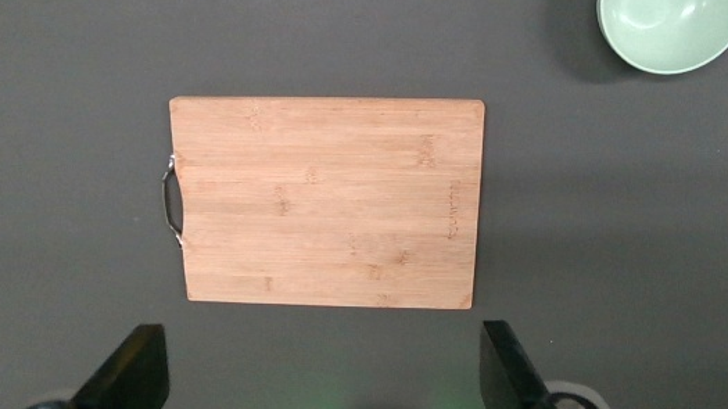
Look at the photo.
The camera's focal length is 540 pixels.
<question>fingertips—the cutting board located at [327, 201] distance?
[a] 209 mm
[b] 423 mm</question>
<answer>b</answer>
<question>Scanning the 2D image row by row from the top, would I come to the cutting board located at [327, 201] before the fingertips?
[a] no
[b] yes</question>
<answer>b</answer>
